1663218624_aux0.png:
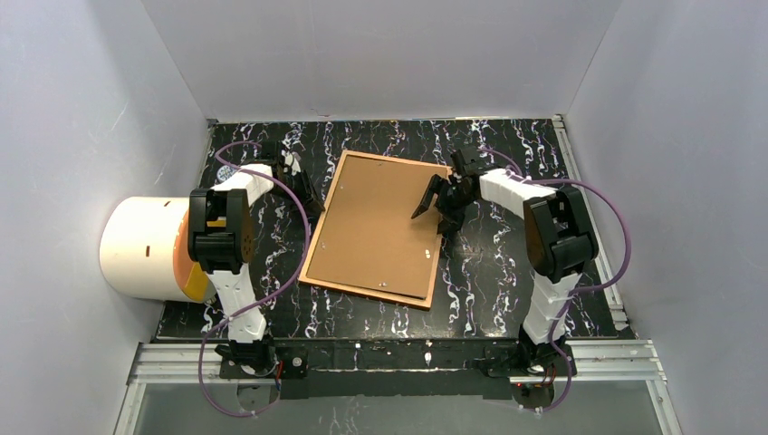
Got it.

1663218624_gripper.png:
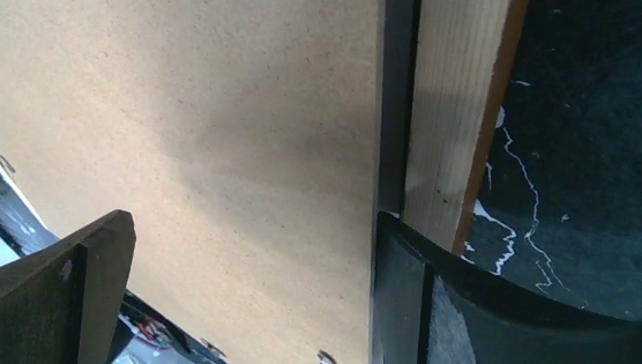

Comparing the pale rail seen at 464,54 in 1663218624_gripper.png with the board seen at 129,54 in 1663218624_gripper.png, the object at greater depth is the board.
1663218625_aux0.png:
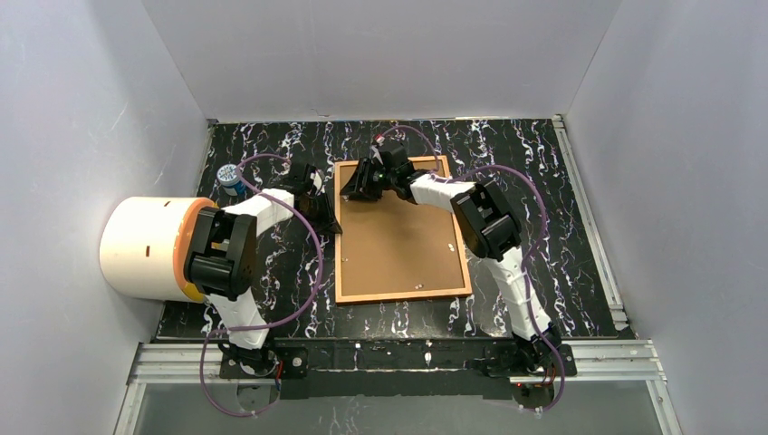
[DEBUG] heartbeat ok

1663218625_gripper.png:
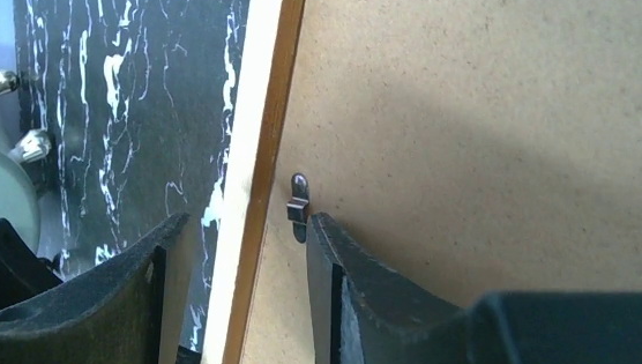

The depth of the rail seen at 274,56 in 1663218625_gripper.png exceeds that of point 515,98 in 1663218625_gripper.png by 49 mm.
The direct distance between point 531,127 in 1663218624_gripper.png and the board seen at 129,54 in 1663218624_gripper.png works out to 120 mm.
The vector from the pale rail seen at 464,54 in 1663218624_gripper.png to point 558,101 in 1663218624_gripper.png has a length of 28 mm.
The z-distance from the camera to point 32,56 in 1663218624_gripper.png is 196 mm.
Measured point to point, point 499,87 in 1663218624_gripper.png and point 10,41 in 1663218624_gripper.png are 196 mm apart.
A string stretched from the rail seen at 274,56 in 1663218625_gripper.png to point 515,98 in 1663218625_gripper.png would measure 77 mm.
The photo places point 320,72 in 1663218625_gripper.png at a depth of 149 mm.
